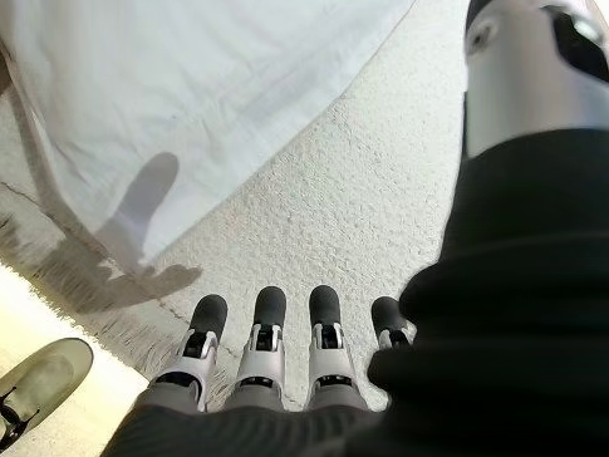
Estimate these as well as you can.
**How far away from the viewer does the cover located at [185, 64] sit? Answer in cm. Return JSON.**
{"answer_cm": 28.2}

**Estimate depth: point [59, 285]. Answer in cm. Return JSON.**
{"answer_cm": 35.2}

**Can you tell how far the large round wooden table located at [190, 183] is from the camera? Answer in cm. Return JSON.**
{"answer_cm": null}

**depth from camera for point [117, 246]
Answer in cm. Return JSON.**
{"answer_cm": 30.4}

